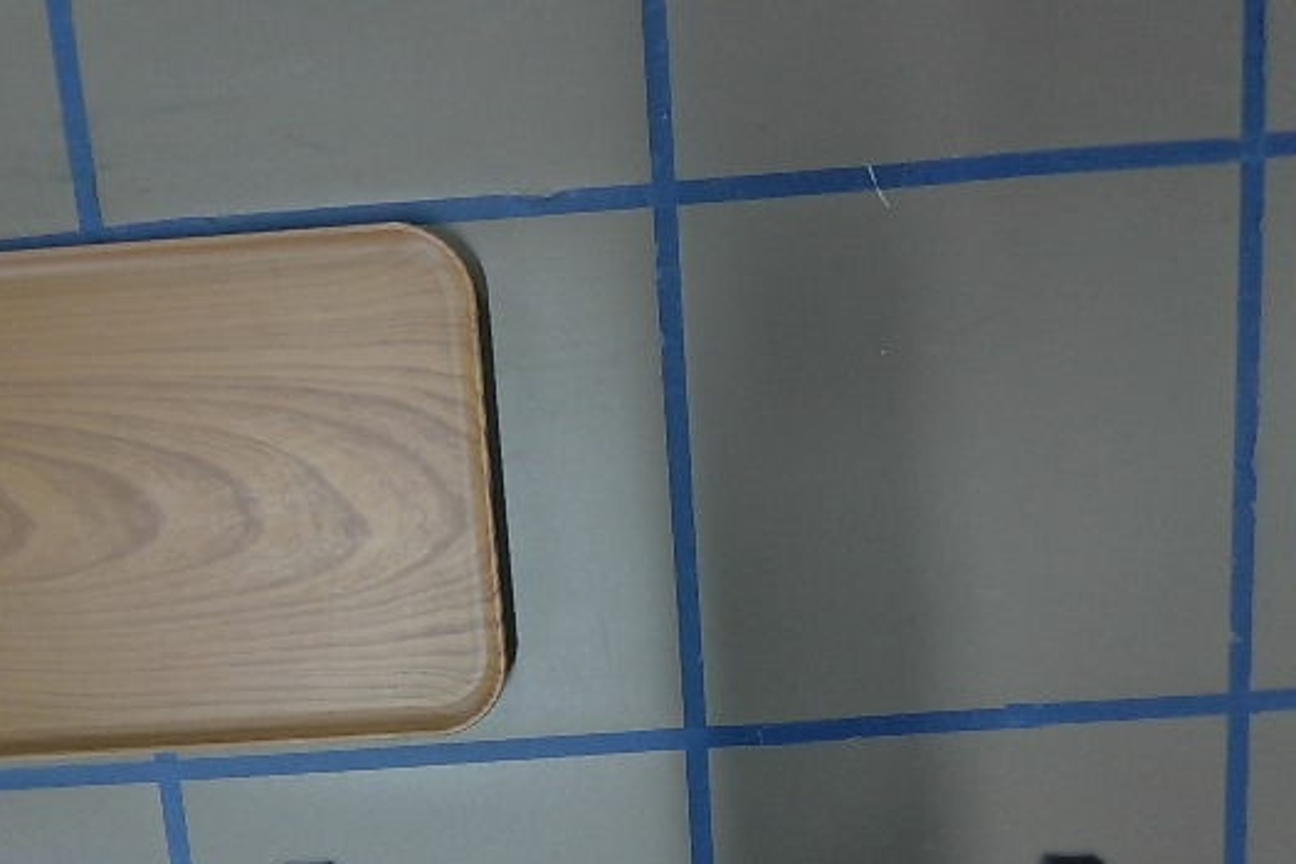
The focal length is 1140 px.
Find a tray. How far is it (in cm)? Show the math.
Pixel: (132, 492)
Endpoints: (128, 246), (161, 743)
Apparent size = √((161 − 128)² + (743 − 246)²) = 498 px
True size ≈ 22.0 cm
Distance from the camera = focal length × true size ÷ apparent size = 1140 × 22.0 ÷ 498 = 50.4 cm
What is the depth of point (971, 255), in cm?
47.2
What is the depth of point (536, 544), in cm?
49.7
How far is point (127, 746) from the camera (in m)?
0.515
